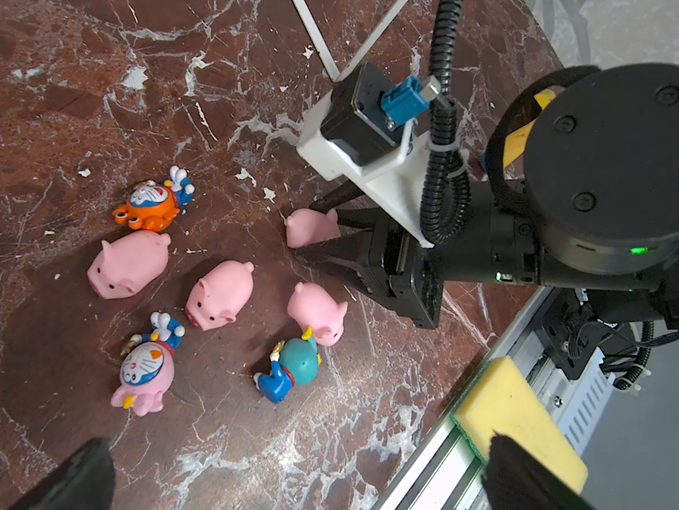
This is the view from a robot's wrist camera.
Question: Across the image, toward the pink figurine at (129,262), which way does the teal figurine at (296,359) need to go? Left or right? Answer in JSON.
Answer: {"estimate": "left"}

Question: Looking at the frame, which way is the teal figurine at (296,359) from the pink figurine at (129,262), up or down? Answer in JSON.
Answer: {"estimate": "down"}

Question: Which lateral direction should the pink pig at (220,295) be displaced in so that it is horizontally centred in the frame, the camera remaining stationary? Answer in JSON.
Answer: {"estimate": "right"}

